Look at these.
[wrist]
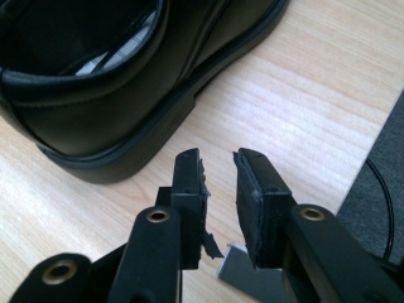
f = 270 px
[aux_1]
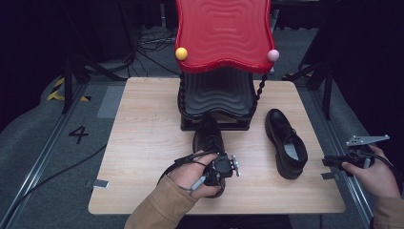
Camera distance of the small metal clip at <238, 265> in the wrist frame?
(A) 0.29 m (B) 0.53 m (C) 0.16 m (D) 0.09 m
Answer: C
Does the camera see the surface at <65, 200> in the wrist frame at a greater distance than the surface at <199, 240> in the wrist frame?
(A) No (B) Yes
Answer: B
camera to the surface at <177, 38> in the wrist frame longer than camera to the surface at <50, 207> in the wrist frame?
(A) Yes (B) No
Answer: B
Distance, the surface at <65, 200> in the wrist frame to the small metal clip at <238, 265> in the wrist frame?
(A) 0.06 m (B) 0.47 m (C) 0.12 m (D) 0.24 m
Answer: C
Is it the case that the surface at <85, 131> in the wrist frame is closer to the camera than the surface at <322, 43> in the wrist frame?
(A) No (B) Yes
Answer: B
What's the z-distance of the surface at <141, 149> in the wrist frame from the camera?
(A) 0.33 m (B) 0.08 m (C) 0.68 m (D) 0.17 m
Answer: D
